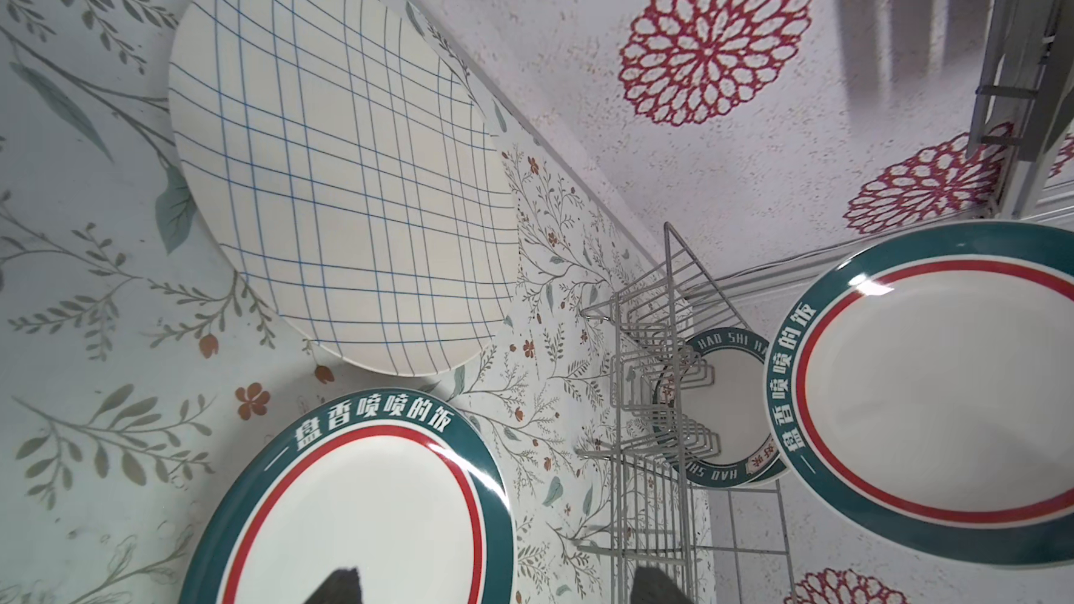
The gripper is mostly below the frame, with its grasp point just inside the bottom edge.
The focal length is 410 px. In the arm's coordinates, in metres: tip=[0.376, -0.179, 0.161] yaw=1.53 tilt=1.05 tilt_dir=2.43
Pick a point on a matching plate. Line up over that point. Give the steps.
Matching plate: pixel (352, 552)
Going straight down, the gripper lands at: (268, 534)
Gap right in the picture ≈ 0.044 m
Gap up in the picture ≈ -0.012 m
Picture right, in the arm's axes = (cos(yaw), sin(yaw)) = (cos(1.53), sin(1.53)) = (0.041, 0.999)
Picture up, in the arm's axes = (-sin(yaw), cos(yaw)) = (-0.999, 0.041)
Move = gap right × picture right + gap up × picture up = 0.044 × (0.041, 0.999) + (-0.012) × (-0.999, 0.041) = (0.014, 0.043) m
Goal = tip + move = (0.376, -0.179) + (0.014, 0.043) = (0.390, -0.136) m
Distance to move = √(0.014² + 0.043²) = 0.045 m
Already lined up (within 0.02 m)? 0.045 ≥ 0.02, so no
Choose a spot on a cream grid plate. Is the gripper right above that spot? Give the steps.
Cream grid plate: pixel (341, 204)
Going straight down, the gripper lands at: (268, 534)
Gap right in the picture ≈ 0.014 m
Gap up in the picture ≈ 0.175 m
Picture right, in the arm's axes = (cos(yaw), sin(yaw)) = (cos(1.53), sin(1.53)) = (0.041, 0.999)
Picture up, in the arm's axes = (-sin(yaw), cos(yaw)) = (-0.999, 0.041)
Move = gap right × picture right + gap up × picture up = 0.014 × (0.041, 0.999) + 0.175 × (-0.999, 0.041) = (-0.174, 0.021) m
Goal = tip + move = (0.376, -0.179) + (-0.174, 0.021) = (0.202, -0.158) m
Distance to move = √((-0.174)² + 0.021²) = 0.175 m
Lined up (within 0.02 m)? 0.175 ≥ 0.02, so no
